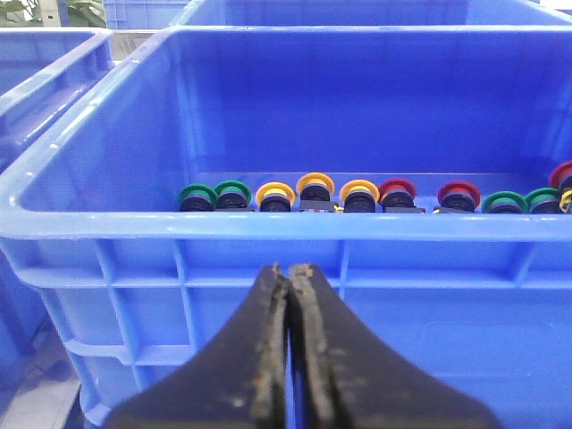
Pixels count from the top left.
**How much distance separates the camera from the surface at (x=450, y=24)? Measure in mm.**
694 mm.

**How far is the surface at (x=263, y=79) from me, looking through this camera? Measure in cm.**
The depth is 43.5 cm.

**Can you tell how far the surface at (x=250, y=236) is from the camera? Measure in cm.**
I'd say 16.1 cm.

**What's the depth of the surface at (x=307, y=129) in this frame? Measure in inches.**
I'd say 18.2 in.

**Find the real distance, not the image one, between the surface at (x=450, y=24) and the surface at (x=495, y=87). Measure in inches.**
Approximately 11.6 in.

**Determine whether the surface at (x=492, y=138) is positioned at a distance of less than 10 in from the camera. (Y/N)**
N

